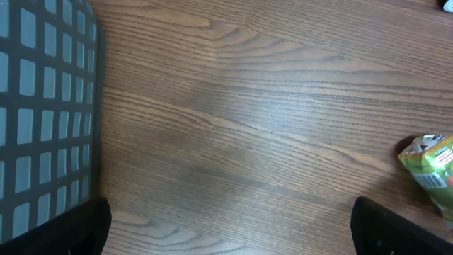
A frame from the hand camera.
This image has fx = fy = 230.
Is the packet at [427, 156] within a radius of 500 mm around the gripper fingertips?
Yes
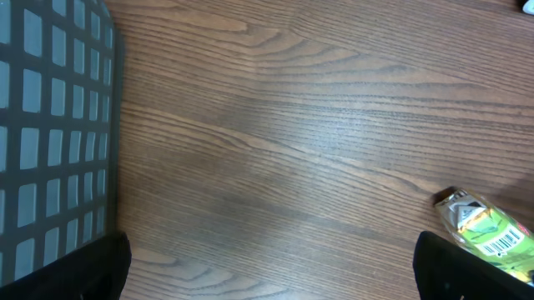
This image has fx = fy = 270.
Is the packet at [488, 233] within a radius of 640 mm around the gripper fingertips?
Yes
